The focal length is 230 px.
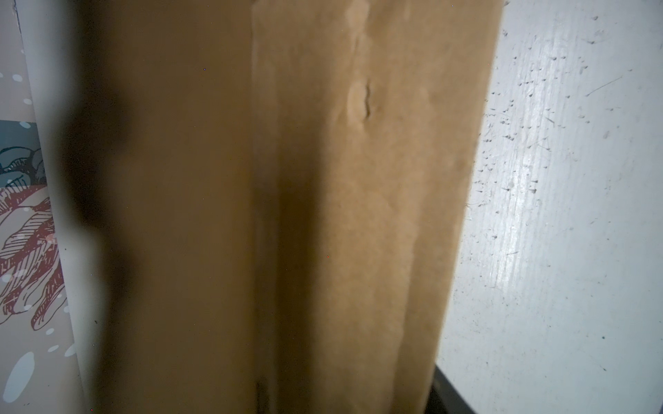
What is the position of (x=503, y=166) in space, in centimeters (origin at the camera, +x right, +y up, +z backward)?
(13.5, 2.6, -18.2)

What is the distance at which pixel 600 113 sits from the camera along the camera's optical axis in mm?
161

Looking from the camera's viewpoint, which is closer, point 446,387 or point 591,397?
point 446,387

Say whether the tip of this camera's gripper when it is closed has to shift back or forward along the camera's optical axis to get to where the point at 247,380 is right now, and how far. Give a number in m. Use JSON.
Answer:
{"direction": "back", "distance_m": 0.027}

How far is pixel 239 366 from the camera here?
7.4 cm

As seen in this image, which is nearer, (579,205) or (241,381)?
(241,381)

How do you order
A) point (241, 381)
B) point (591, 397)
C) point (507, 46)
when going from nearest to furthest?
point (241, 381) → point (507, 46) → point (591, 397)

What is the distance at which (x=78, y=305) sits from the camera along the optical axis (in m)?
0.368

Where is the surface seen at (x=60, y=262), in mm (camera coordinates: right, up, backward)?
(-454, -96, -392)

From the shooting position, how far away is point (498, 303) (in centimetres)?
19.9

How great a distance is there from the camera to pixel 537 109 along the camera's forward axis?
0.170 m

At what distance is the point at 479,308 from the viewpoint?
0.670ft

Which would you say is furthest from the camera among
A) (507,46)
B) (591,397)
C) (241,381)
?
(591,397)

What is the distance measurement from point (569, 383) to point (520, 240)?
12.2 centimetres

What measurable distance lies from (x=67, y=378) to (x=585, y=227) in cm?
76.4

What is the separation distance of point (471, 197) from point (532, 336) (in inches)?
4.83

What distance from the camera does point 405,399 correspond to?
6.6cm

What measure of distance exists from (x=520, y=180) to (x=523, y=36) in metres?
0.097

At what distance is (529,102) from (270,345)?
222 mm

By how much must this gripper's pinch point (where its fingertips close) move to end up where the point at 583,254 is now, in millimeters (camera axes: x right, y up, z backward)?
(194, 13, -83)

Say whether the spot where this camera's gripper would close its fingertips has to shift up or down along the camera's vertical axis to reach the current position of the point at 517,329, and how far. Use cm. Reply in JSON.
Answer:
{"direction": "down", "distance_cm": 5.1}

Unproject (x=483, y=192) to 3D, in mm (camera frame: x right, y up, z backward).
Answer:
(124, 7, -189)

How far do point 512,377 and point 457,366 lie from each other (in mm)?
44

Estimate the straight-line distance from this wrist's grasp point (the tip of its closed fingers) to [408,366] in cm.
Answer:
3.6

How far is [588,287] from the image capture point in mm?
180

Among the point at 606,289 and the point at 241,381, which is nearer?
the point at 241,381

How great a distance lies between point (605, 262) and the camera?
17.4cm
